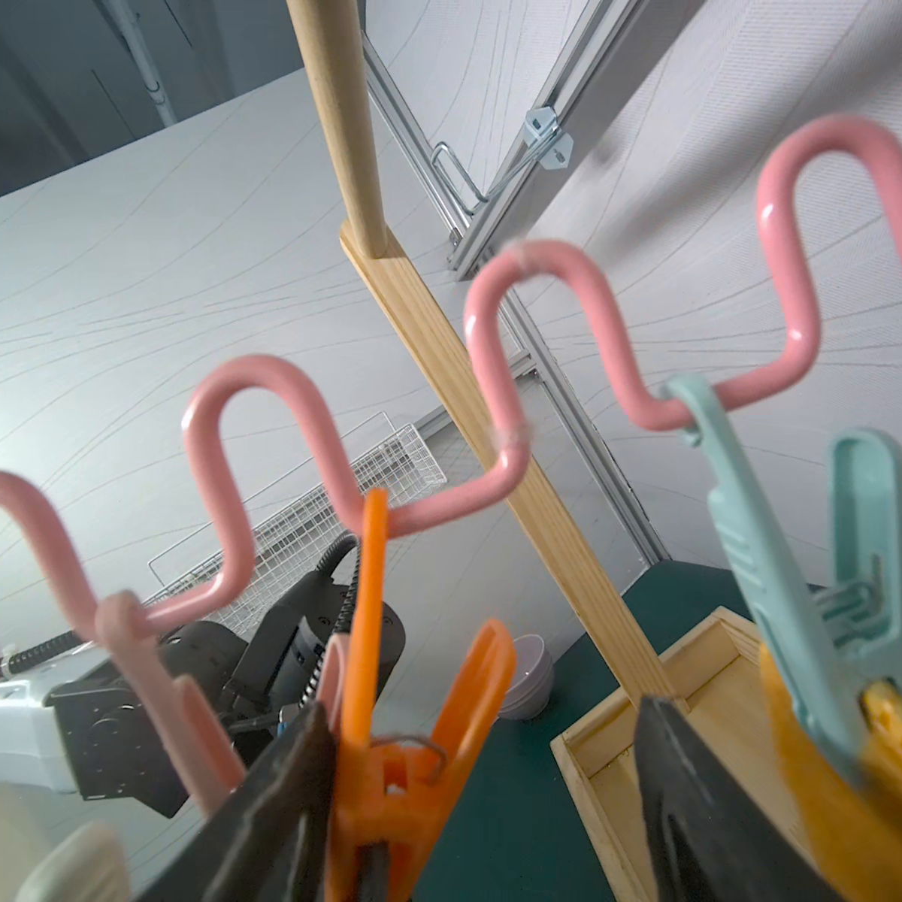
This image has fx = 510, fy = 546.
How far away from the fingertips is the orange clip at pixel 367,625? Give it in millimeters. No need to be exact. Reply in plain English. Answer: The fingertips are 28 mm from the orange clip at pixel 367,625.
